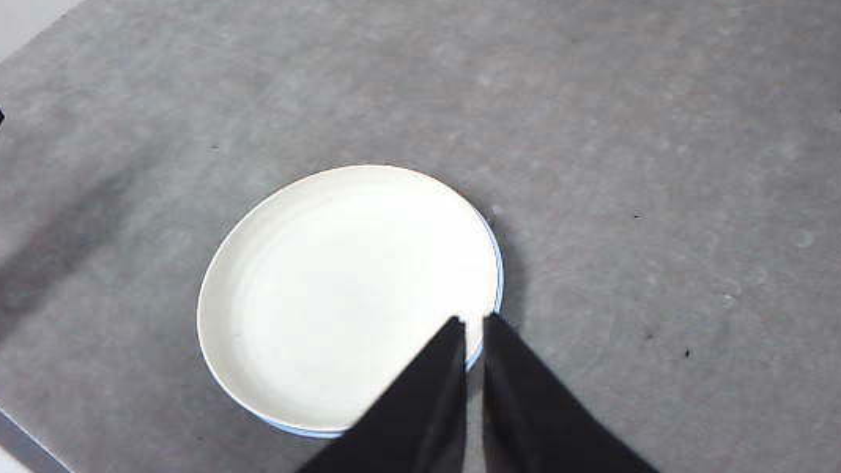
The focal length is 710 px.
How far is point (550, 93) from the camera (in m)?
0.607
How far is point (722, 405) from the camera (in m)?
0.416
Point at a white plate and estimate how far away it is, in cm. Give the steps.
Position in the image: (334, 281)
Edge pixels: (208, 365), (482, 221)
Span in the image = √((482 - 208)² + (365 - 221)²) = 310 px
Actual span ≈ 20.4 cm
Depth = focal length × actual span / span in the image = 710 × 20.4 / 310 = 46.7 cm
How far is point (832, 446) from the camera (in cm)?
39.3
